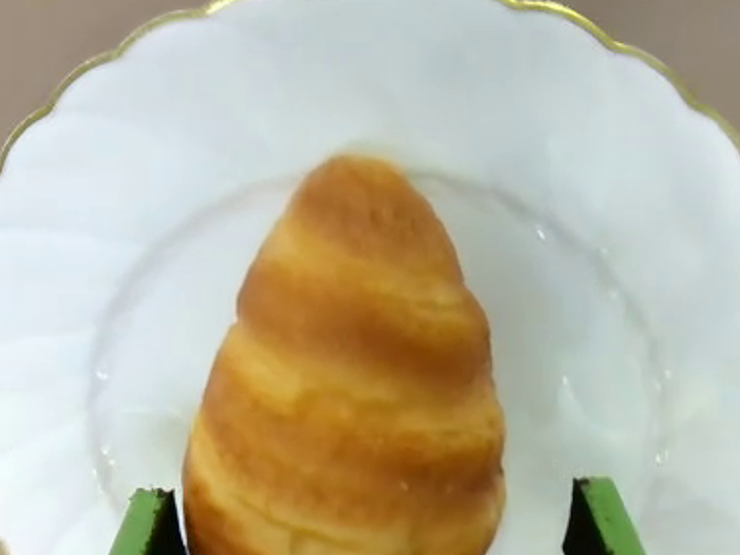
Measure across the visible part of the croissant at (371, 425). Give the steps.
True size: about 6.2 cm
Endpoints: (193, 430), (502, 422)
Size in the image = sqrt((502 - 193)^2 + (430 - 422)^2) = 309 px
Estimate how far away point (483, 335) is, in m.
0.131
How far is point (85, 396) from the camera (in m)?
0.165
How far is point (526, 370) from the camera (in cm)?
15.2
